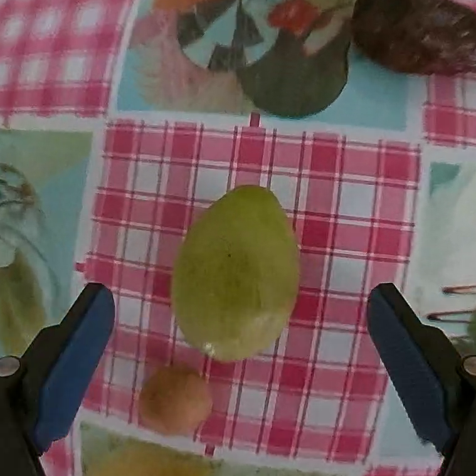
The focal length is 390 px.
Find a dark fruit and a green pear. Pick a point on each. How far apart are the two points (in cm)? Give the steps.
Dark fruit: pixel (426, 30), depth ≈ 10.4 cm
Green pear: pixel (235, 273), depth ≈ 10.2 cm
Gap in the image plane ≈ 9.4 cm
Depth gap = 10.4 − 10.2 = 0.2 cm
Total distance = √(gap in the image plane² + depth gap²) = √(9.4² + 0.2²) = 9.4 cm
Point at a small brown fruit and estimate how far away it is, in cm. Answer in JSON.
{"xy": [175, 399], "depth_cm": 11.2}
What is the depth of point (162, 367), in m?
0.122
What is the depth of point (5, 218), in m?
0.157
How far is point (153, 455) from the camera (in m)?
0.129
